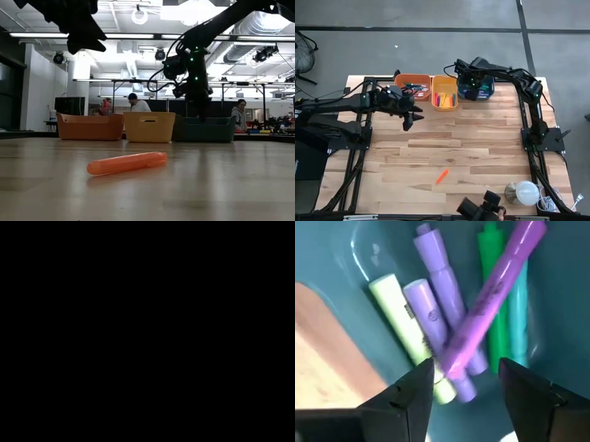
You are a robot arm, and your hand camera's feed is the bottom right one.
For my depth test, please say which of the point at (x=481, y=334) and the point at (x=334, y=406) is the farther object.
point at (x=334, y=406)
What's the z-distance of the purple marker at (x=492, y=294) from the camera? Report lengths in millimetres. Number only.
136
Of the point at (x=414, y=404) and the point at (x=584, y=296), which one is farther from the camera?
point at (x=584, y=296)
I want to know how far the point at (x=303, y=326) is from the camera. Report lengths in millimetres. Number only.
148
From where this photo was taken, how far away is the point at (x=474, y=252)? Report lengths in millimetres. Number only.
146
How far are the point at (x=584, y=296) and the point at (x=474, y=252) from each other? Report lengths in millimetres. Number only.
80
